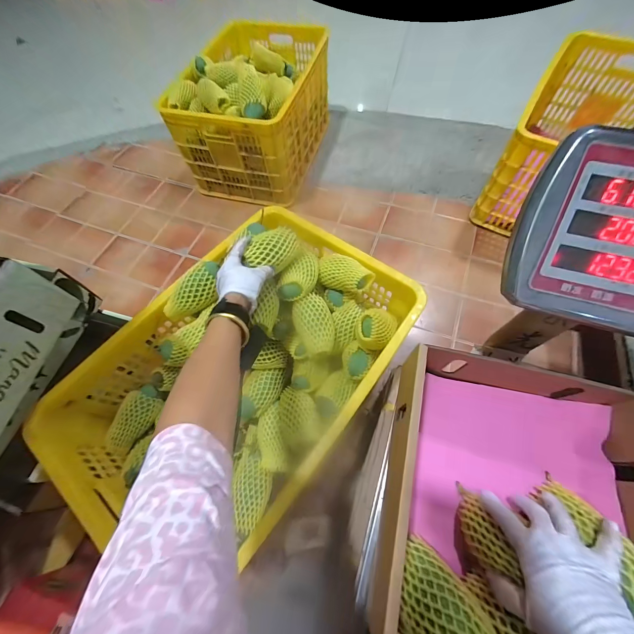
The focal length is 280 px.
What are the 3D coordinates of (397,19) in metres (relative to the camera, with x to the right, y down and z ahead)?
(0.438, -1.623, 1.525)

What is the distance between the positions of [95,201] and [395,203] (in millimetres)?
1199

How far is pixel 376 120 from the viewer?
1.212 metres

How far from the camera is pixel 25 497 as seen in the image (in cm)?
57.5

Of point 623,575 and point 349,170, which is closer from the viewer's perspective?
point 623,575

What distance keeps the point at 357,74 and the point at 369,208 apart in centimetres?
131.3

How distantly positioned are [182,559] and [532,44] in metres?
2.417

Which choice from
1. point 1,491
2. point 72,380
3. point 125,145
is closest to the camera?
point 72,380

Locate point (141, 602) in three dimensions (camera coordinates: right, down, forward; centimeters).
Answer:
(-8.8, 14.3, 14.0)

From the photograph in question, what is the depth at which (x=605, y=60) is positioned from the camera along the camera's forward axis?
2.894ft

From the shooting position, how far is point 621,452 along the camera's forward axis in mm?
345

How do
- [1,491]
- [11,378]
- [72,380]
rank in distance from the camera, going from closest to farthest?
[11,378], [72,380], [1,491]

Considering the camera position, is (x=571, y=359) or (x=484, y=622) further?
(x=571, y=359)

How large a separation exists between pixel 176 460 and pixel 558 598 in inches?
14.67

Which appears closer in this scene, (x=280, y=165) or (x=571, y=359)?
(x=571, y=359)

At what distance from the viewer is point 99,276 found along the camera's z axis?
39.34 inches

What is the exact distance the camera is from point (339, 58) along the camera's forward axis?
1.698 m

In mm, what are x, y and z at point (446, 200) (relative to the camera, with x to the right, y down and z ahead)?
(468, -420, 1008)

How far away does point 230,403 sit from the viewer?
0.285m

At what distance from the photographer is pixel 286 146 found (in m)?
0.884

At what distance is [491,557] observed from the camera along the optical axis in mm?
312

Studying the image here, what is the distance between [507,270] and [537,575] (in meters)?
0.307

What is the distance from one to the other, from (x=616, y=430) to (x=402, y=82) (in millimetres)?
2073
